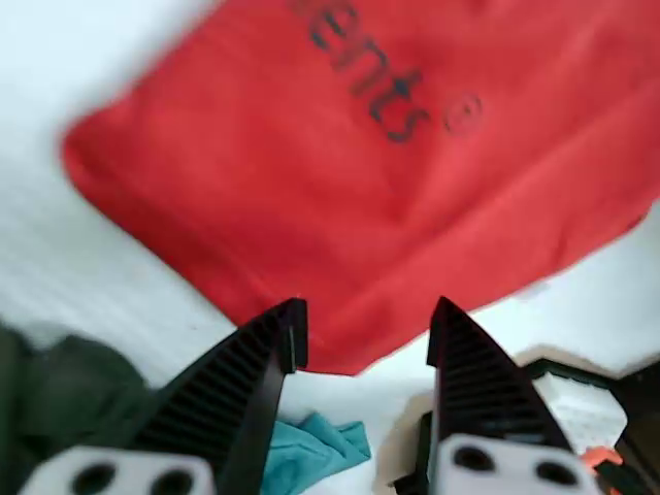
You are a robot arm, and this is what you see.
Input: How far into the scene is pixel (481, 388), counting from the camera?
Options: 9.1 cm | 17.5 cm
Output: 9.1 cm
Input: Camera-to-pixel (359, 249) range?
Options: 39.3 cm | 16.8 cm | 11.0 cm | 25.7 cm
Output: 16.8 cm
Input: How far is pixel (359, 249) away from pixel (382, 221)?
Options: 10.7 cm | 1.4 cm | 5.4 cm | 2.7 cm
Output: 1.4 cm
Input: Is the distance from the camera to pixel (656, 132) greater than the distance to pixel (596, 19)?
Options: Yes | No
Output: Yes
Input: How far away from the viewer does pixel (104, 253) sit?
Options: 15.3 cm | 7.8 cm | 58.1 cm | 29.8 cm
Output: 15.3 cm
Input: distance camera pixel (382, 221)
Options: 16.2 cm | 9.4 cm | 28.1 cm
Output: 16.2 cm
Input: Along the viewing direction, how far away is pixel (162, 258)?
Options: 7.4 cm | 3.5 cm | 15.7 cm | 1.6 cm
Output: 15.7 cm
